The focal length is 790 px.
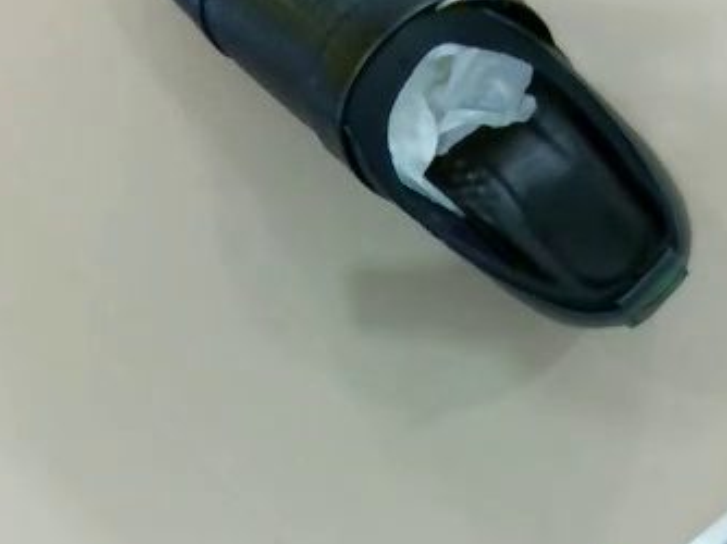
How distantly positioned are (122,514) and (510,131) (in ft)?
0.894

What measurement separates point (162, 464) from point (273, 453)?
0.192 ft

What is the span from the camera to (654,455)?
334mm

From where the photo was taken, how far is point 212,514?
1.223 ft

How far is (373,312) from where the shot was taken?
0.347 meters

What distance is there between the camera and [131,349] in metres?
0.368

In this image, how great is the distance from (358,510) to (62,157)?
22.0cm

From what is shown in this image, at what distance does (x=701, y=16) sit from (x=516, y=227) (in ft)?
0.482

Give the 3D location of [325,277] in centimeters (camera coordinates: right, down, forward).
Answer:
(-1.7, 0.2, 34.8)

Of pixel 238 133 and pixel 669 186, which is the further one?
pixel 238 133

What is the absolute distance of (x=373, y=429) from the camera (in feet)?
1.159

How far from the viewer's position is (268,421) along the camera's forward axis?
0.361m

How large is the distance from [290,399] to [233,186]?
0.100 metres

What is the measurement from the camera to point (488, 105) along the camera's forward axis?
0.829 ft

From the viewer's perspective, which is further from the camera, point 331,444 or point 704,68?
point 331,444

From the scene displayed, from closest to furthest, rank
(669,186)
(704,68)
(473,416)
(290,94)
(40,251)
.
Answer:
(669,186) < (290,94) < (704,68) < (473,416) < (40,251)

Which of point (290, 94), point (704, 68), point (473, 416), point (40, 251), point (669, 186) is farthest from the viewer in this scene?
point (40, 251)

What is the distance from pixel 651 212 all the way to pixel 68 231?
0.866 ft

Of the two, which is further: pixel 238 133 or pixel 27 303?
pixel 27 303

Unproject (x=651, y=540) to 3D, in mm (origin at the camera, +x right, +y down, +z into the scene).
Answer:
(136, 123, 338)

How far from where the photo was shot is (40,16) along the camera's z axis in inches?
13.95

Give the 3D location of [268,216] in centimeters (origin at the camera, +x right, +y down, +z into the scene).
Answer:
(-4.2, -2.5, 34.9)

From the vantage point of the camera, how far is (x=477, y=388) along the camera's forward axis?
1.127ft
